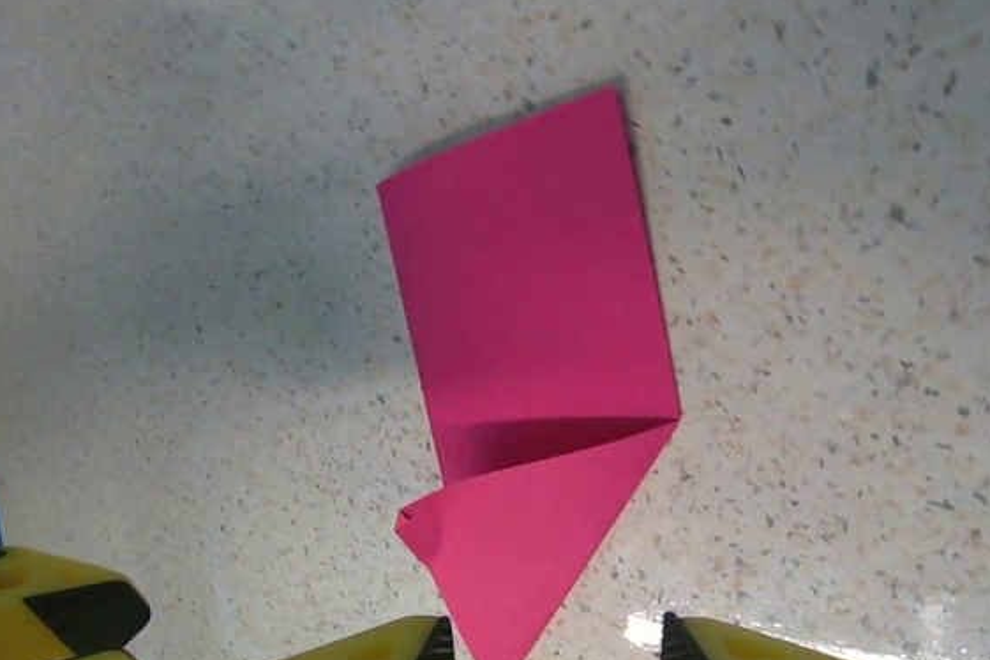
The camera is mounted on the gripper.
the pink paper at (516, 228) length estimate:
16.3 cm
